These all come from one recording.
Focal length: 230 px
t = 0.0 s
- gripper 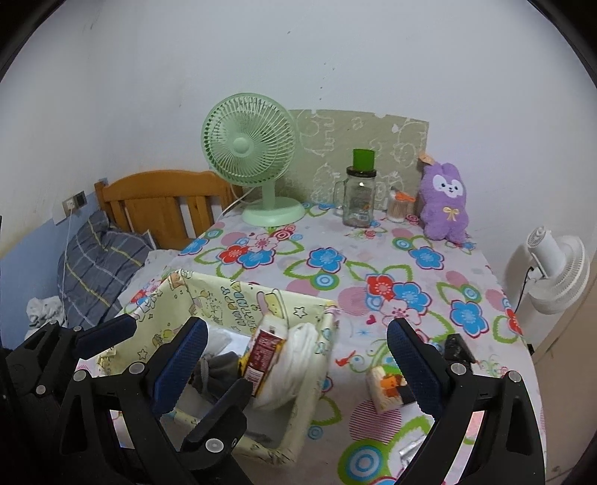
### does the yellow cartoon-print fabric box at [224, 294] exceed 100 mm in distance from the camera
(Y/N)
Y.

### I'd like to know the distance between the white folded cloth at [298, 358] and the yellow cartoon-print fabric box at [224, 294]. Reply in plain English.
The vector from the white folded cloth at [298, 358] to the yellow cartoon-print fabric box at [224, 294] has a length of 120 mm.

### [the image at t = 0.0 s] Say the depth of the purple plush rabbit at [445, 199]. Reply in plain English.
The z-distance from the camera to the purple plush rabbit at [445, 199] is 464 mm.

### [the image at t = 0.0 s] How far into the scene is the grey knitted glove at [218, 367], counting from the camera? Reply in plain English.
Judging by eye, the grey knitted glove at [218, 367] is 211 mm from the camera.

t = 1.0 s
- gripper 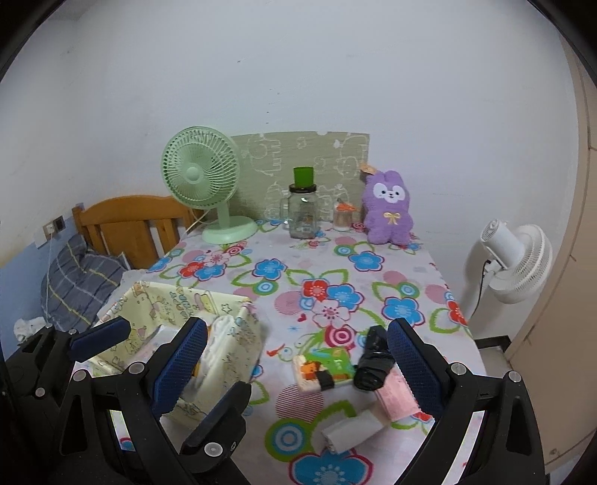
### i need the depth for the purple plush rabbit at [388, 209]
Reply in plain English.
The purple plush rabbit at [388, 209] lies at roughly 558 mm from the camera.

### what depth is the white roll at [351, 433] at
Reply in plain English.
The camera sees the white roll at [351, 433] at a depth of 186 mm.

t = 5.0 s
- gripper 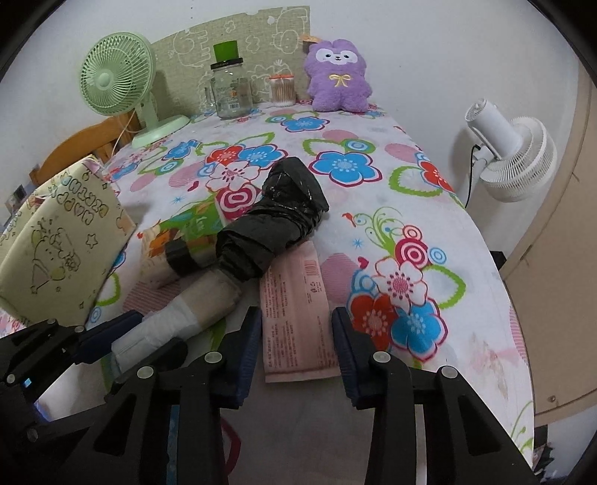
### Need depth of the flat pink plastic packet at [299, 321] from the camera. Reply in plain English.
The flat pink plastic packet at [299, 321] is at a depth of 118 mm.

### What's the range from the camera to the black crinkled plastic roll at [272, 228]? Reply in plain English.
The distance from the camera to the black crinkled plastic roll at [272, 228] is 134 mm.

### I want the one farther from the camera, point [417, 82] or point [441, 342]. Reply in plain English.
Of point [417, 82] and point [441, 342], the camera is farther from point [417, 82].

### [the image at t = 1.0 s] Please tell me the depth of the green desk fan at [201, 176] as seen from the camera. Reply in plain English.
The green desk fan at [201, 176] is at a depth of 479 mm.

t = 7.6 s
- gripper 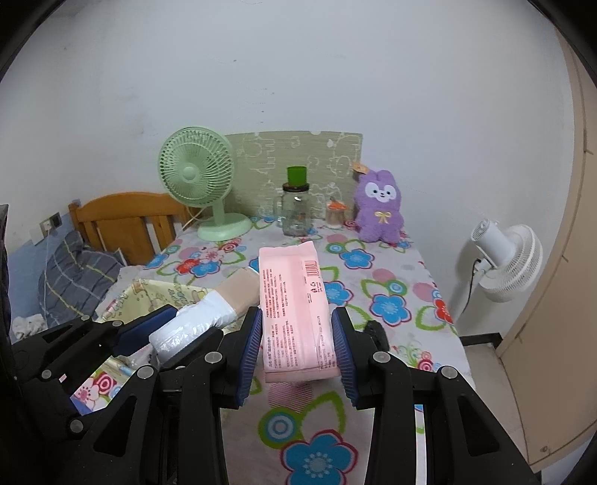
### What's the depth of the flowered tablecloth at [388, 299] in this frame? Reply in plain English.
The camera's distance to the flowered tablecloth at [388, 299] comes out to 411 mm.

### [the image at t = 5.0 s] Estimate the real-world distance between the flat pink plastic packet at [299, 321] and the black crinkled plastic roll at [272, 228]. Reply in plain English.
Between the flat pink plastic packet at [299, 321] and the black crinkled plastic roll at [272, 228], the distance is 55 mm.

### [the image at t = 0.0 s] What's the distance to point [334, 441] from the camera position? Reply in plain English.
Seen from the camera, point [334, 441] lies at a depth of 174 mm.

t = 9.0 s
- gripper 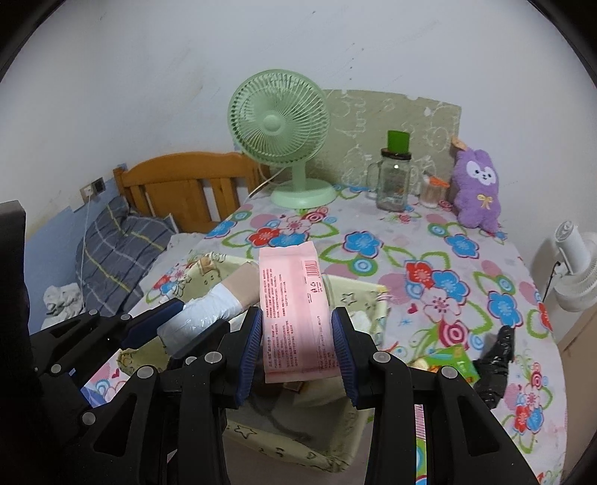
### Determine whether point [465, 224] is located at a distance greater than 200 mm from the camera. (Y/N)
Y.

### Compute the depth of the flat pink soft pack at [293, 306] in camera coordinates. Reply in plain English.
The flat pink soft pack at [293, 306] sits 125 mm from the camera.

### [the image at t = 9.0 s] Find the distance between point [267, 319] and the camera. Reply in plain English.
The depth at point [267, 319] is 122 mm.

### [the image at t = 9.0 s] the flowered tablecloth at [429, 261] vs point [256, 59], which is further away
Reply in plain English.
Of the flowered tablecloth at [429, 261] and point [256, 59], the one sitting further away is point [256, 59].

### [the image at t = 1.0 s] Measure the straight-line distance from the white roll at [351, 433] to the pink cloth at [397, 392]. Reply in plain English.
Between the white roll at [351, 433] and the pink cloth at [397, 392], the distance is 80 mm.

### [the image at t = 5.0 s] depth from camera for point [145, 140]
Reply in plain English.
From where the picture was taken, point [145, 140] is about 418 mm away.

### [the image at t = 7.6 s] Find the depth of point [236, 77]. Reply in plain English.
The estimated depth of point [236, 77] from the camera is 535 mm.

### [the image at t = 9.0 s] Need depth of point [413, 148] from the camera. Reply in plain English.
Point [413, 148] has a depth from the camera of 514 mm.

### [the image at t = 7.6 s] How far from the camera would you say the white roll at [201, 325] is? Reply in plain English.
Judging by eye, the white roll at [201, 325] is 133 mm from the camera.

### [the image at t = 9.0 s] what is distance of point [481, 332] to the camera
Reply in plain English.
Point [481, 332] has a depth from the camera of 226 mm.

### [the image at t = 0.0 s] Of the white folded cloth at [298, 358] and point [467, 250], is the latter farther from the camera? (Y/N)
Y.

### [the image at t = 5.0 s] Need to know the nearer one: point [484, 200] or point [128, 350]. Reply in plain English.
Of point [128, 350] and point [484, 200], the one nearer the lens is point [128, 350].

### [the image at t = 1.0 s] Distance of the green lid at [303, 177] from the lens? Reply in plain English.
The camera sees the green lid at [303, 177] at a depth of 552 mm.

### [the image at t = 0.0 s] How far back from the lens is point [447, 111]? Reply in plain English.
From the lens, point [447, 111] is about 432 mm away.

